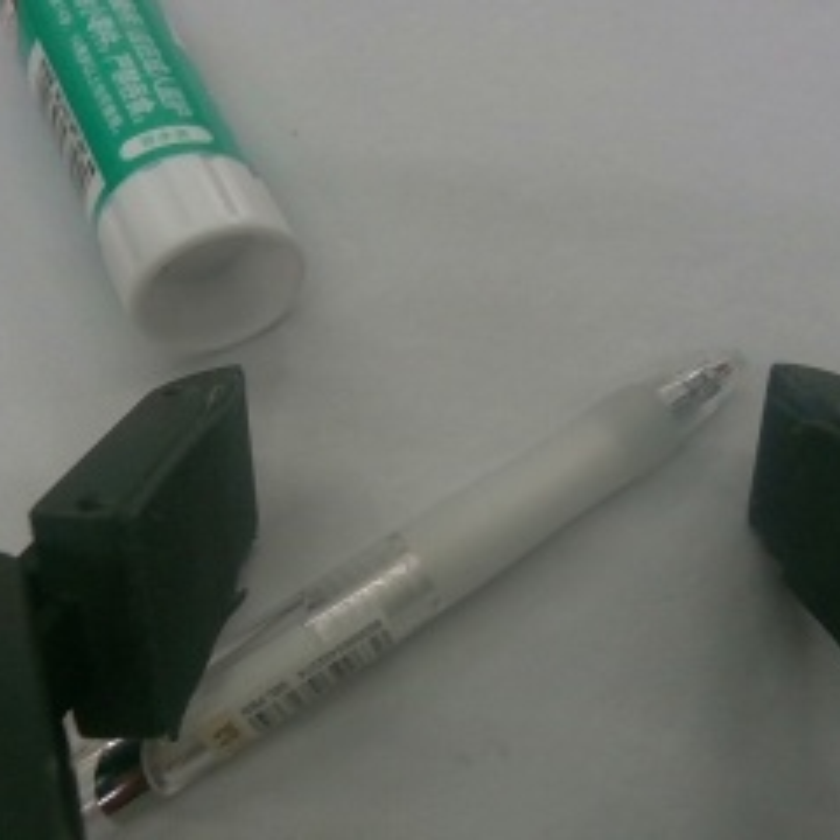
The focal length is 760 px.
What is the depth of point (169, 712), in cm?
7.0
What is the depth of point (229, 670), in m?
0.091
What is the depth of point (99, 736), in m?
0.069
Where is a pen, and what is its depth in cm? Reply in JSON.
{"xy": [351, 617], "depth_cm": 9.2}
